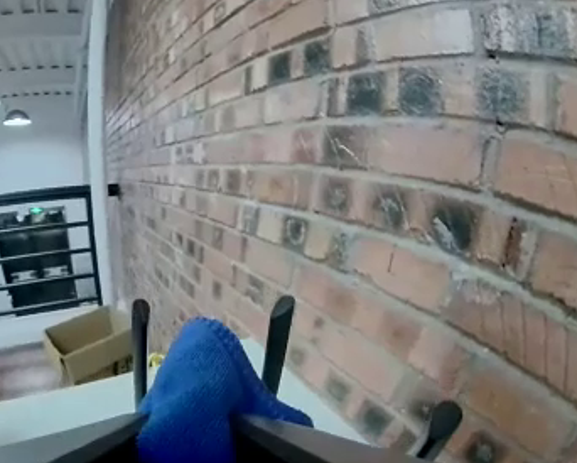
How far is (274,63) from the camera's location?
1.320ft

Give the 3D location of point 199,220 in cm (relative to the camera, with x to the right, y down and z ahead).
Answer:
(-21.5, -3.2, 61.1)

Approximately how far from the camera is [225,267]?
539 millimetres

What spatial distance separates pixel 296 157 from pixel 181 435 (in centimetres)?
37.3

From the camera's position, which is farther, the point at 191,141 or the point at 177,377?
the point at 191,141

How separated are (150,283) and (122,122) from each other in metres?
0.973

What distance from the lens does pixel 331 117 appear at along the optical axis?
34.3cm

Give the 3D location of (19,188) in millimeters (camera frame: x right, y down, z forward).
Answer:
(-4154, -976, 2649)

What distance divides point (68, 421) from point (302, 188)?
453 millimetres

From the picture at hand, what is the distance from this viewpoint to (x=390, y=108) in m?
0.289

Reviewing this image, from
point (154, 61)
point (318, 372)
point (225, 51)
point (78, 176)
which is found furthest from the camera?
point (78, 176)

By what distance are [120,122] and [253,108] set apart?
1294 millimetres

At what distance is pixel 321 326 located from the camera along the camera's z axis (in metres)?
0.361

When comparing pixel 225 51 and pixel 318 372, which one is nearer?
pixel 318 372

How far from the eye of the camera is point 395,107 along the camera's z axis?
28.4 cm

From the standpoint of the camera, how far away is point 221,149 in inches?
20.63

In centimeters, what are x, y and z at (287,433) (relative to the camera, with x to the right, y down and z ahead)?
(0.5, 7.1, 7.6)

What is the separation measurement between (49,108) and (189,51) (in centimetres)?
458.4

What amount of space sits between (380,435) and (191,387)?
1.058 ft

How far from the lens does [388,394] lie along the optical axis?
11.07 inches

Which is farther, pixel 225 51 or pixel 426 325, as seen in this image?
pixel 225 51

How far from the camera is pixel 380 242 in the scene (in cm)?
30.5

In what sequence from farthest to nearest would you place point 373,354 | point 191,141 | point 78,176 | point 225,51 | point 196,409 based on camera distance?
point 78,176 → point 191,141 → point 225,51 → point 373,354 → point 196,409
